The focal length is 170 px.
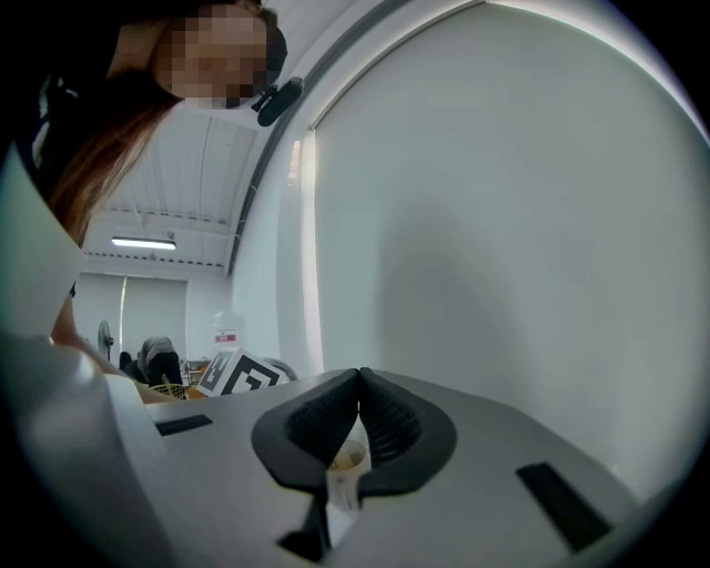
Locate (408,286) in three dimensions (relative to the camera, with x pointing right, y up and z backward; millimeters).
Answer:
(123, -5, -389)

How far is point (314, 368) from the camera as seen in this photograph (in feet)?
2.01

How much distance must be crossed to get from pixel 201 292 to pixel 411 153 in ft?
17.00

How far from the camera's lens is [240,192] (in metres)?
1.66

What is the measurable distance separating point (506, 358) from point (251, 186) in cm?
251.3

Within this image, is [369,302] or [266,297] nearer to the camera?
[369,302]

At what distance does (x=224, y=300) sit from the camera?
3.74 metres

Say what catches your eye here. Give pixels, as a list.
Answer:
- white cup (346, 457)

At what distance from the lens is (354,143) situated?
24.48 inches

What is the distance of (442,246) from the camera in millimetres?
336

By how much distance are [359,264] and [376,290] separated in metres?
0.11

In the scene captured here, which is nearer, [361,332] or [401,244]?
[401,244]

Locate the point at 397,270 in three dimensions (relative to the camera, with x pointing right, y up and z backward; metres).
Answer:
(0.103, 0.037, -0.418)

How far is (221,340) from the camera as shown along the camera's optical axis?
1.25 metres

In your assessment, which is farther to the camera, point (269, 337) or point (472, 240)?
point (269, 337)

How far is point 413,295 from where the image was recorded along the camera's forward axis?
1.245 ft

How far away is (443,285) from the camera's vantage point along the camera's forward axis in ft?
1.08

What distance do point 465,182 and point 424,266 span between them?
21.5 centimetres
